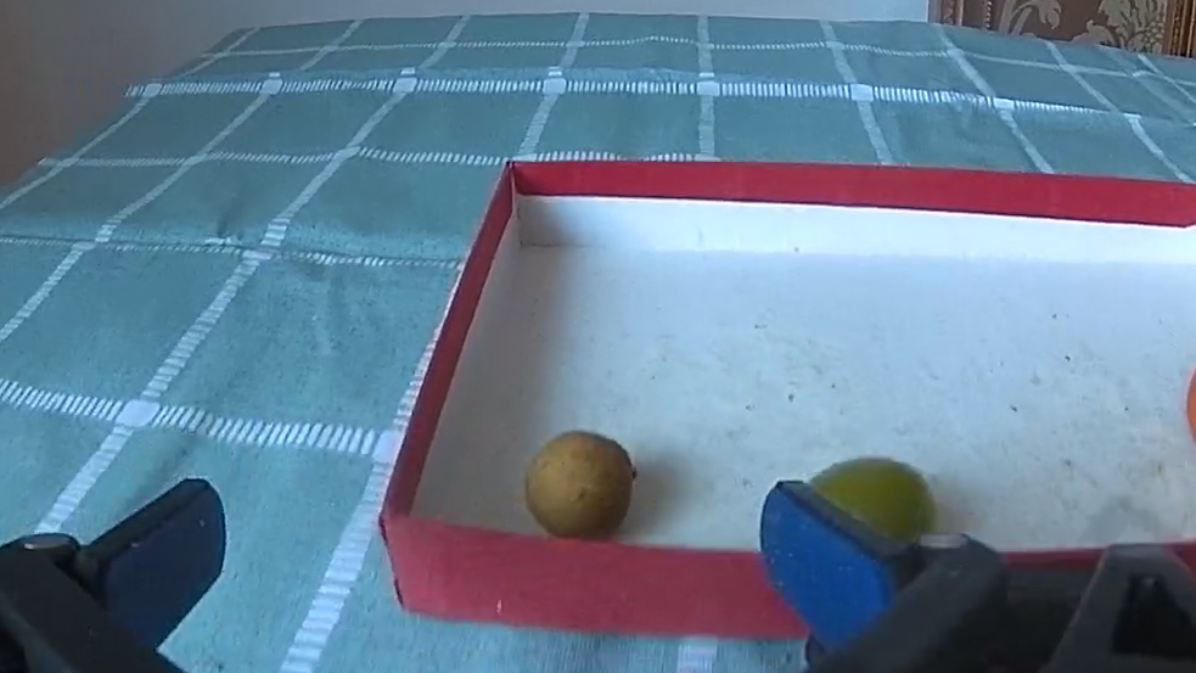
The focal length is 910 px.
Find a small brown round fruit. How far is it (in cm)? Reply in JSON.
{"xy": [578, 475], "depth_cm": 21.3}
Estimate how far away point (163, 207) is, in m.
0.42
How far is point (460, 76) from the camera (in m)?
0.55
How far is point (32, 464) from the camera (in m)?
0.26
